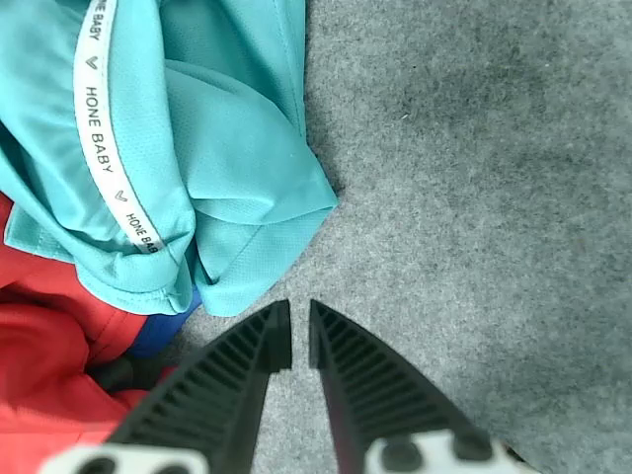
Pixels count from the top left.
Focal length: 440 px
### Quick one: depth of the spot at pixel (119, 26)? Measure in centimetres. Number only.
15

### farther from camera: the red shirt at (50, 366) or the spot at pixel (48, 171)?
red shirt at (50, 366)

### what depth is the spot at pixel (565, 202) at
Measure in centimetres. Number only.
23

